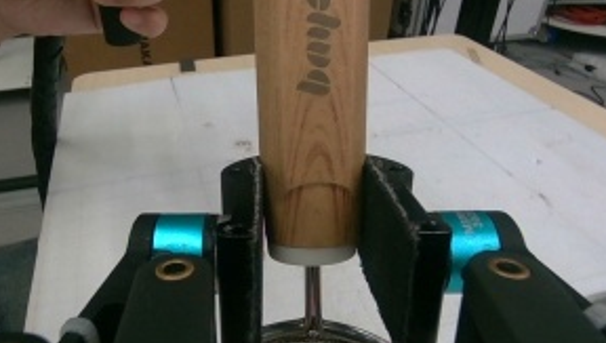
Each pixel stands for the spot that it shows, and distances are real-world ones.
> Length of the straight line joining the spot at pixel column 34, row 323 and the spot at pixel column 230, row 150?
~21.8 centimetres
> I want to know how far the spot at pixel column 34, row 323 is from the camera.
~25.0 centimetres
> What's the z-distance of the spot at pixel column 546, row 154 from the camera?
~43.1 centimetres
